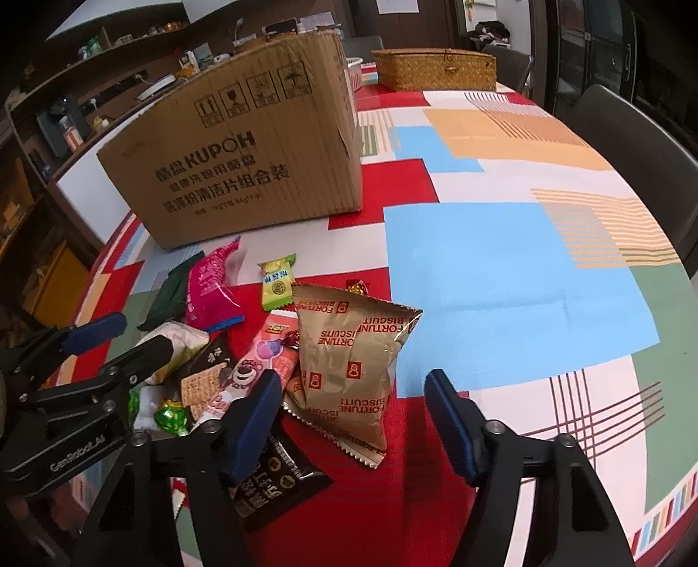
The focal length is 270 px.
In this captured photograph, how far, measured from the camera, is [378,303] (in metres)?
0.11

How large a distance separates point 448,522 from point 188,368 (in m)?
0.18

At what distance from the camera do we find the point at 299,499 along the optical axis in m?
0.11

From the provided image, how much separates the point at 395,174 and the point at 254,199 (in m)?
0.14

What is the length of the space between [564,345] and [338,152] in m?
0.20

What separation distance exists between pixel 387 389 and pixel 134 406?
19.6cm

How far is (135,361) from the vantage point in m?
0.11

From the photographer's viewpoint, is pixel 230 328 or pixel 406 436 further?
pixel 230 328

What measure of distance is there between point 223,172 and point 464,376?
22.1 cm

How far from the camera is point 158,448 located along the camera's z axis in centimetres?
6.0

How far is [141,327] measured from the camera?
0.554ft

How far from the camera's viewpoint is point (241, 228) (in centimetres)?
23.1

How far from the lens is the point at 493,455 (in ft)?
0.20

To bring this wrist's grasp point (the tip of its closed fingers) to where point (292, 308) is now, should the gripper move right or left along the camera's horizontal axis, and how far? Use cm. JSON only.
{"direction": "left", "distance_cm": 4.3}

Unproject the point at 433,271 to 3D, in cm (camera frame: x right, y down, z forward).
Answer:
(5.5, -2.0, 17.7)

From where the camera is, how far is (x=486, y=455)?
0.209ft

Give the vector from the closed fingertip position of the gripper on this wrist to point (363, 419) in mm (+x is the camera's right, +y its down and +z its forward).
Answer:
(3, 15, -21)

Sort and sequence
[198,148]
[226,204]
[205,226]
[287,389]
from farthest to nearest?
[205,226] → [226,204] → [198,148] → [287,389]

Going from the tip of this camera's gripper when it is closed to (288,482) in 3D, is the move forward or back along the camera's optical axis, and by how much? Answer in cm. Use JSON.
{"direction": "back", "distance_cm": 2.1}

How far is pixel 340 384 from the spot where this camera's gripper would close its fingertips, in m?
0.02

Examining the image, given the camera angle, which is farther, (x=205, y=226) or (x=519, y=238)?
(x=205, y=226)

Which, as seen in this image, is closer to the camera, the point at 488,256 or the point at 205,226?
the point at 488,256

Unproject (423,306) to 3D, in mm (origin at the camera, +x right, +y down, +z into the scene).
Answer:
(44, 3, 164)

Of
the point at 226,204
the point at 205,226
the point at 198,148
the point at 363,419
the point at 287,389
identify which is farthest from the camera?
the point at 205,226

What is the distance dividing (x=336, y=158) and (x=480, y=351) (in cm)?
15.9

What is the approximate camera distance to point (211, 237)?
242mm

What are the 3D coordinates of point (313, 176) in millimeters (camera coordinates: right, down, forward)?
(-30, -93, 186)
